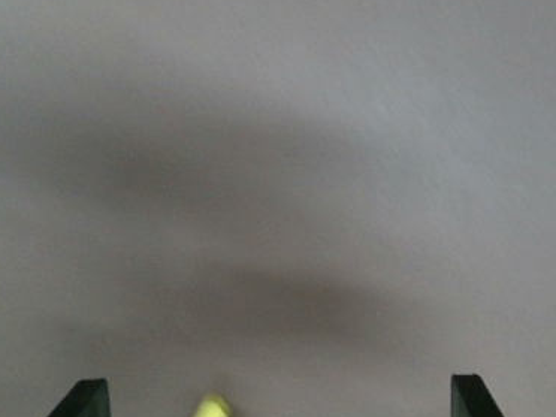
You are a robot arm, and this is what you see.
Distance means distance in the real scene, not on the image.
The estimated distance from the spot at <420, 248> to the spot at <456, 121> is 51mm.
The range from the camera to the spot at <308, 62> is 218mm.
Along the camera's viewing axis, the spot at <66, 8> is 218mm out.
